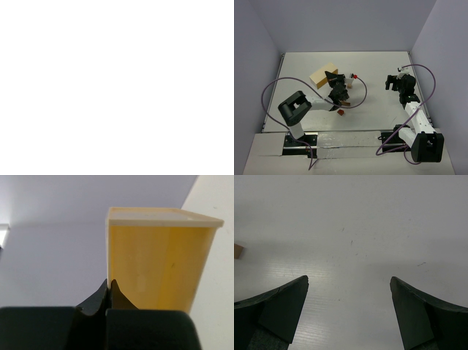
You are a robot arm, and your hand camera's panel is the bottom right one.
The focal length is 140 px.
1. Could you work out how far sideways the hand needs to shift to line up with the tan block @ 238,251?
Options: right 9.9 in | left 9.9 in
left 9.9 in
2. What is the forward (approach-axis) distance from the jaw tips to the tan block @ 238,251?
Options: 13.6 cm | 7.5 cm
13.6 cm
